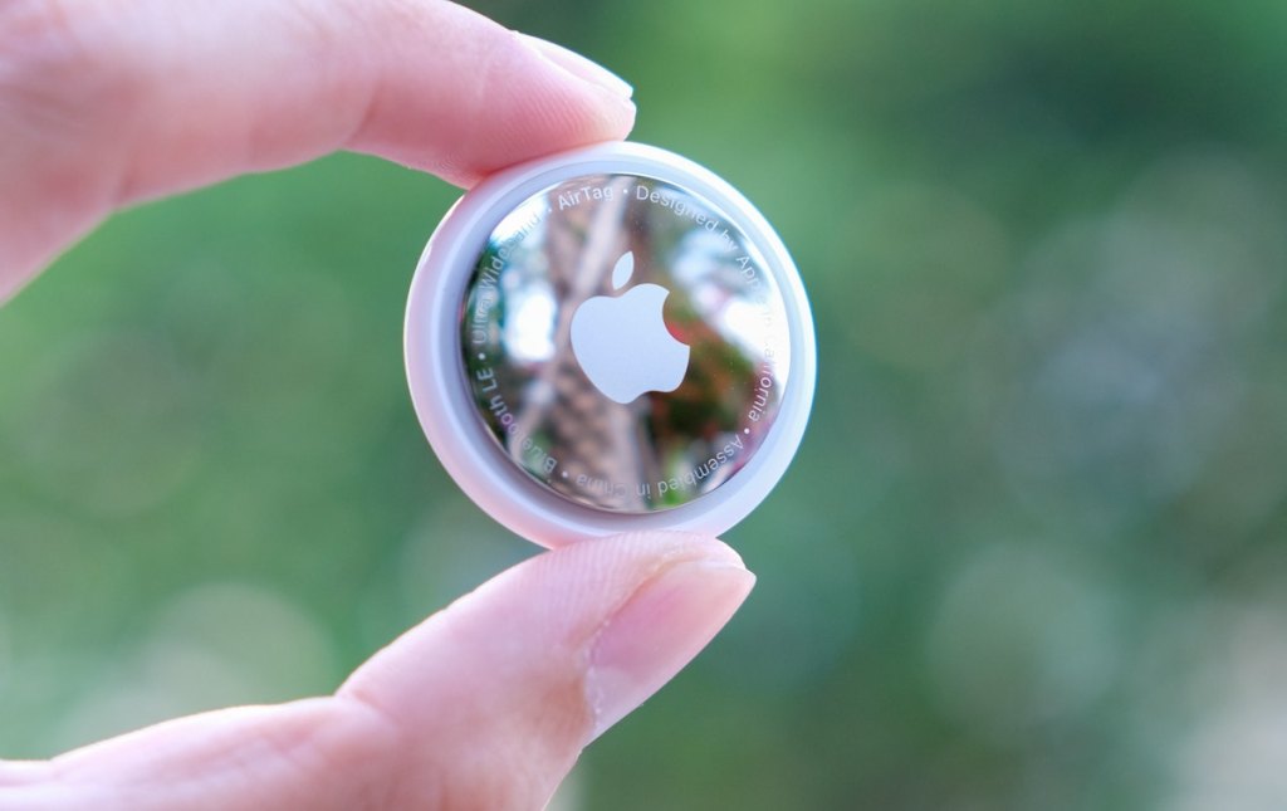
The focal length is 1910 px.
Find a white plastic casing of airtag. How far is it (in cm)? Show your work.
Pixel: (610, 347)
Edge pixels: (421, 267), (803, 429)
Apparent size = √((803 − 421)² + (429 − 267)²) = 415 px
Actual size ≈ 3.2 cm
Depth = focal length × actual size ÷ apparent size = 1910 × 3.2 ÷ 415 = 14.7 cm
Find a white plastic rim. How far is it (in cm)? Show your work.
Pixel: (454, 390)
Edge pixels: (409, 298), (802, 433)
Apparent size = √((802 − 409)² + (433 − 298)²) = 416 px
Actual size ≈ 3.2 cm
Depth = focal length × actual size ÷ apparent size = 1910 × 3.2 ÷ 416 = 14.7 cm
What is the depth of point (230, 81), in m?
0.145
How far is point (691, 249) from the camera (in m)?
0.147
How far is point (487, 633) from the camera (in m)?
0.137
